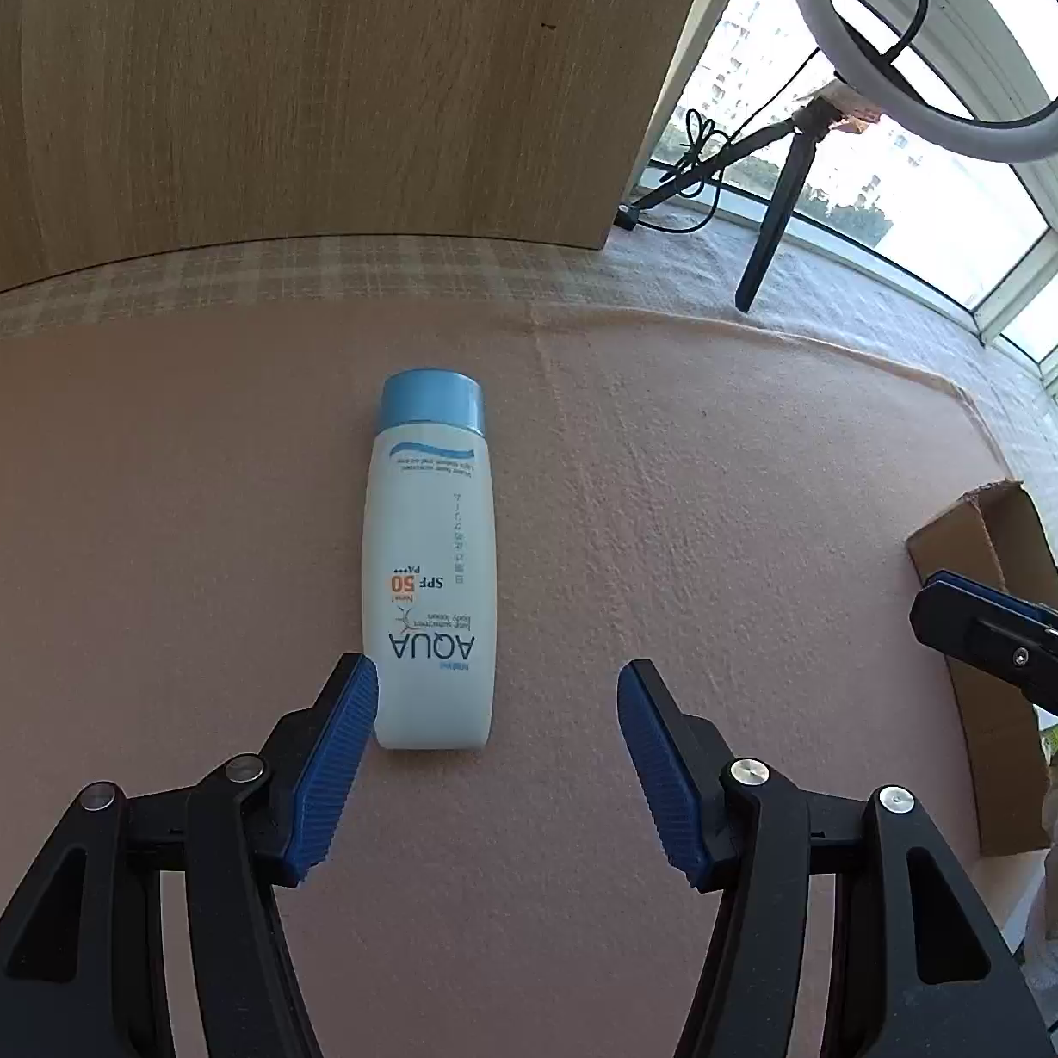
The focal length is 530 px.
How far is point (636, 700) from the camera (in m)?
0.094
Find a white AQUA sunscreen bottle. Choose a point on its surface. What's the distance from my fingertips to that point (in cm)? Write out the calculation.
Where the fingertips would meet: pixel (497, 664), depth: about 13.1 cm
White AQUA sunscreen bottle: pixel (431, 568), depth: about 15.0 cm
Forward = object depth - fingertip depth = 15.0 - 13.1 = 1.9 cm
Right of the fingertips: about -1.9 cm
Down from the fingertips: about -2.3 cm
Total distance = sqrt(forward^2 + right^2 + down^2) = sqrt(1.9^2 + (-1.9)^2 + (-2.3)^2) = 3.5 cm
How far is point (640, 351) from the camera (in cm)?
26.1
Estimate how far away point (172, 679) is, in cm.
13.6
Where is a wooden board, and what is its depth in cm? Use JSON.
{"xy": [255, 103], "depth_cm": 19.3}
